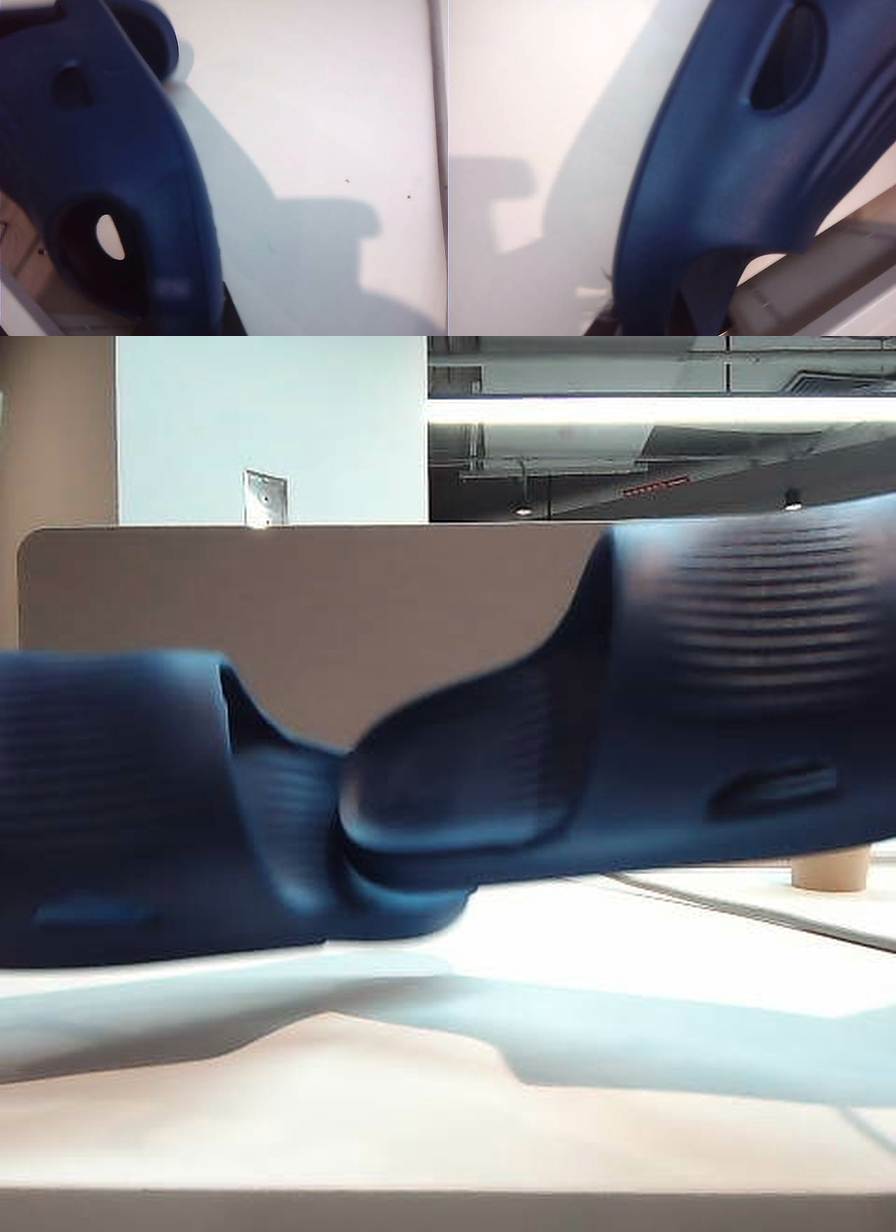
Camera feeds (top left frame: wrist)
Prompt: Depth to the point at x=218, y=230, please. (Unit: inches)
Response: The point at x=218, y=230 sits about 10.6 inches away.

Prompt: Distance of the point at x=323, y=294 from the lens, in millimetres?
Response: Close to 229 millimetres.

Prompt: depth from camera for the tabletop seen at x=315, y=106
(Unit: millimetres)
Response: 279 millimetres, roughly.

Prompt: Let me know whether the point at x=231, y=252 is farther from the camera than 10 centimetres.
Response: yep

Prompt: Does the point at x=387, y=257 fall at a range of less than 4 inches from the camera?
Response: nope

